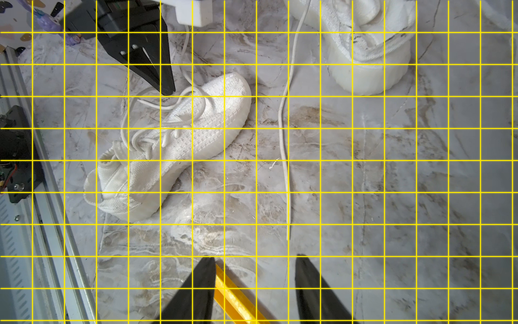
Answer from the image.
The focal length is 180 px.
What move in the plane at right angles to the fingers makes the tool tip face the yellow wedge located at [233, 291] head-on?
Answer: It needs 2.6 cm left and 12.0 cm down.
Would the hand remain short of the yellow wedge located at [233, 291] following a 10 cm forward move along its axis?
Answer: No
